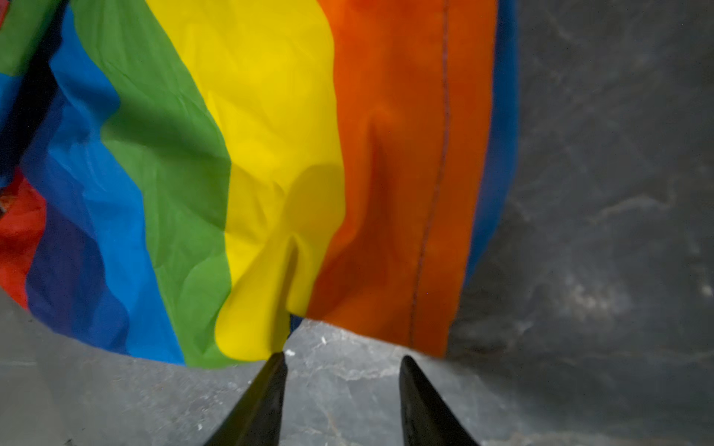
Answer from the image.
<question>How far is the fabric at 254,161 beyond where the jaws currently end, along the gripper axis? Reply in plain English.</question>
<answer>Approximately 4.9 cm.</answer>
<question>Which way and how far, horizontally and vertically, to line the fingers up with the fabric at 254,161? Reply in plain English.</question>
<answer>Move 3.9 cm to the left and 6.0 cm up to align with the fabric at 254,161.</answer>
